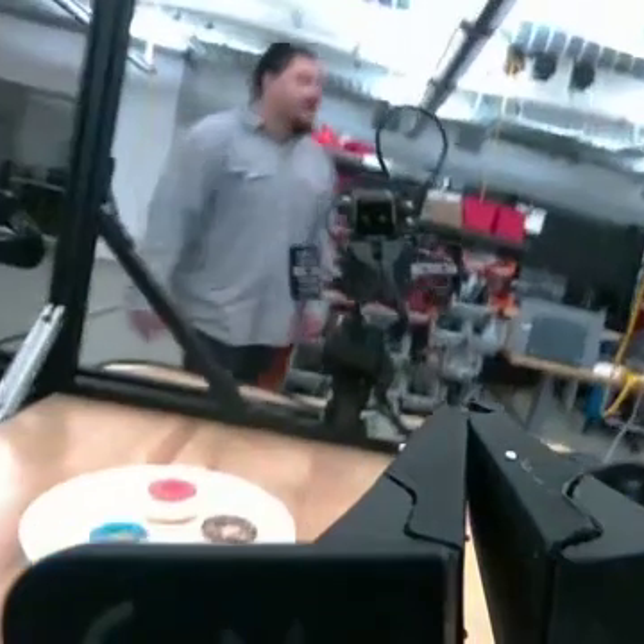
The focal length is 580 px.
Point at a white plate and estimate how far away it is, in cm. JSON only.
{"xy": [104, 498], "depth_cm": 46.5}
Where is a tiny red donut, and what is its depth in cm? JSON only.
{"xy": [172, 491], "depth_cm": 50.3}
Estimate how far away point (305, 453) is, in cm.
69.2
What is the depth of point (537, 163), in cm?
419.3
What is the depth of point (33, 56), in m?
3.913
